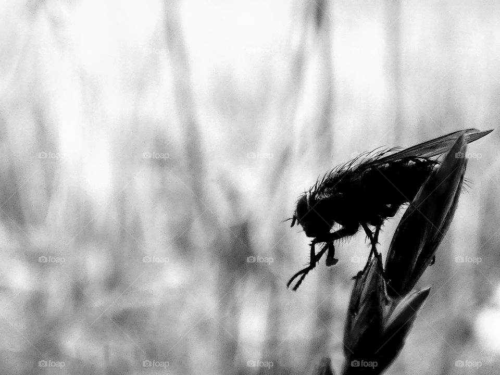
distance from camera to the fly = 3 cm
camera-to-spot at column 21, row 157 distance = 4 cm
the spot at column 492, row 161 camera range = 4 cm
